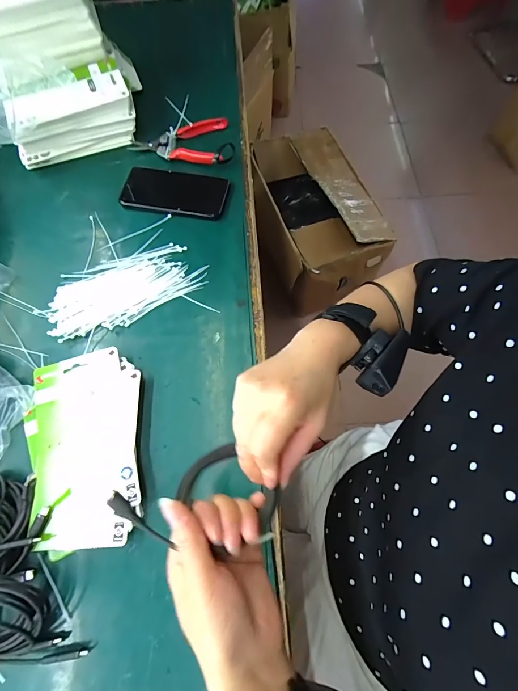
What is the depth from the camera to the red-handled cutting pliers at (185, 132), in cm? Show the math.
Opposite edges: (129, 146), (226, 128)
True span parallel to the image plane ~ 16.0 cm
Span in the image = sqrt((226 - 129)**2 + (146 - 128)**2) = 99 px
Focal length ~ 320 px
Distance = focal length * true span / span in the image = 320 * 16.0 / 99 = 51.7 cm
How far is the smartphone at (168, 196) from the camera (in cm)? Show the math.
Opposite edges: (123, 186), (227, 200)
True span parallel to the image plane ~ 15.8 cm
Span in the image = sqrt((227 - 123)**2 + (200 - 186)**2) = 105 px
Distance = focal length * true span / span in the image = 320 * 15.8 / 105 = 48.2 cm
